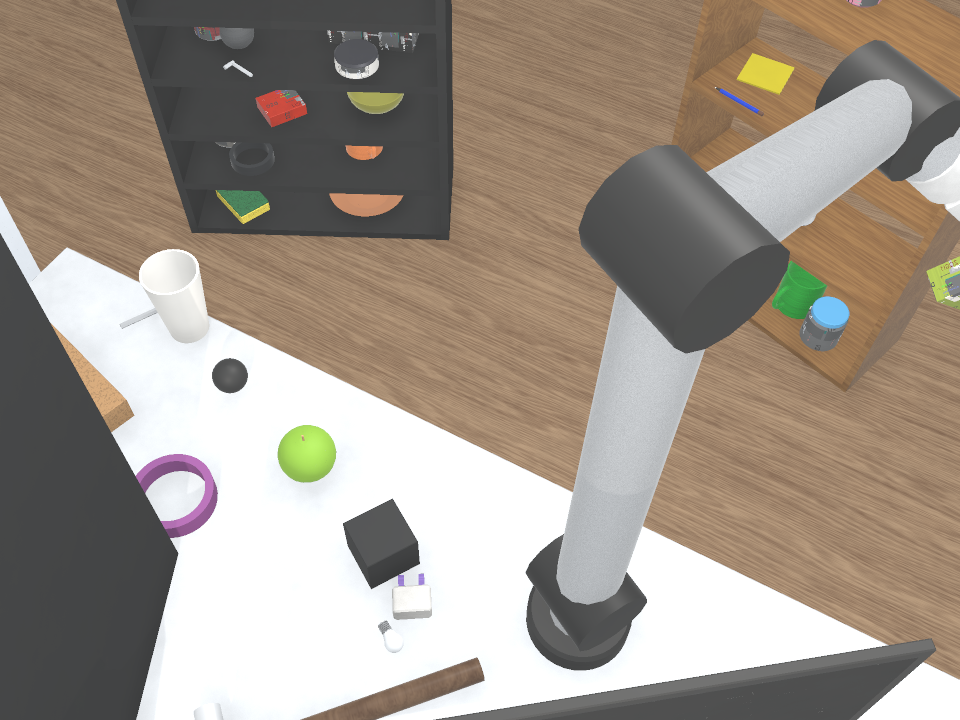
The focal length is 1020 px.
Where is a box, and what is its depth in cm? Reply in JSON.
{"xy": [382, 543], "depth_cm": 107.8}
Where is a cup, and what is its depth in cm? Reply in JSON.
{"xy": [180, 304], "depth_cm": 122.0}
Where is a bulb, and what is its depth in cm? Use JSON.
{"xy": [391, 637], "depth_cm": 106.1}
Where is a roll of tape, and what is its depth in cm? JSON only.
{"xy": [188, 466], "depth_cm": 117.9}
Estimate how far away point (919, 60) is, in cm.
159.5
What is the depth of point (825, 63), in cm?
268.5
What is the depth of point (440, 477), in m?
1.19
